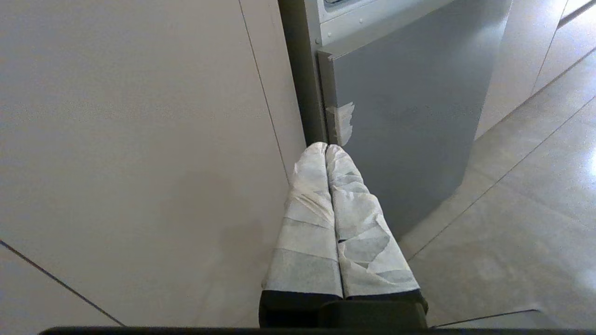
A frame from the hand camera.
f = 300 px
**Question:** Check whether the distance from the camera to the point at (x=478, y=113) is below 2000 millimetres. Answer yes or no.
**Answer:** yes

**Question:** Say the depth of the tape scrap located at (x=341, y=122). No need to be exact.
**Answer:** 660 millimetres

**Question:** Am I right that the point at (x=232, y=304) is closer to the camera than the point at (x=536, y=144), or not? Answer yes or no.
**Answer:** yes

**Question:** What's the depth of the point at (x=155, y=185) in this frame? No need to be exact.
**Answer:** 577 millimetres

**Question:** How far back from the lens is the point at (x=365, y=48)? No need to be exact.
**Answer:** 598 millimetres

